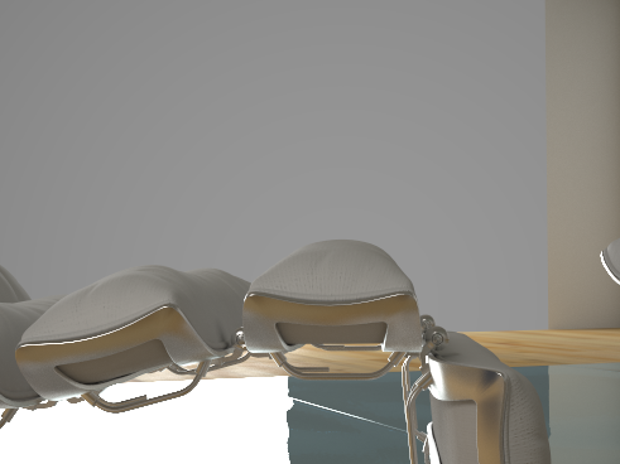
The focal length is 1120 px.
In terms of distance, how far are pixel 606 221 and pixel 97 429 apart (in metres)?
5.72

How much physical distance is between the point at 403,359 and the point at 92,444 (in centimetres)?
260

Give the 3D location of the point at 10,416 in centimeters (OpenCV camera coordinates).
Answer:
(-24, 15, 91)

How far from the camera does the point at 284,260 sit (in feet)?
2.71

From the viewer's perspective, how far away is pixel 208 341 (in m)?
0.86

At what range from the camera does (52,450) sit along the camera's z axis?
239 centimetres

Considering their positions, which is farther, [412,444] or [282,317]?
[412,444]

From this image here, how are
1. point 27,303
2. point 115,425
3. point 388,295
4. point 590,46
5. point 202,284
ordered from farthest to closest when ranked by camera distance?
point 590,46 > point 115,425 > point 27,303 > point 202,284 > point 388,295

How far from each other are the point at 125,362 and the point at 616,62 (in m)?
7.53

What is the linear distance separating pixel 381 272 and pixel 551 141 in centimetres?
707

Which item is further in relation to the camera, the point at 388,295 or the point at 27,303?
the point at 27,303

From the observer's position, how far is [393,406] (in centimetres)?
314

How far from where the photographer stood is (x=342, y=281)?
796 mm

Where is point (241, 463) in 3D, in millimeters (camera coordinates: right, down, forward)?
(-134, 456, 2199)

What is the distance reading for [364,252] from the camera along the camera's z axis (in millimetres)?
827

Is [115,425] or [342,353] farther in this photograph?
[342,353]

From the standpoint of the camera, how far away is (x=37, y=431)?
269 centimetres

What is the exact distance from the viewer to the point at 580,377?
3979mm

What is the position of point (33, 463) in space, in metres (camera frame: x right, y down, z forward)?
(-0.55, 0.46, 2.23)

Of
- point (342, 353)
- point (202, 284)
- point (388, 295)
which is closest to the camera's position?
point (388, 295)

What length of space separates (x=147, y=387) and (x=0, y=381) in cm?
295

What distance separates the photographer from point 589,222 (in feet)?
25.4

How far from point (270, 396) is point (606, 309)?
15.9 feet
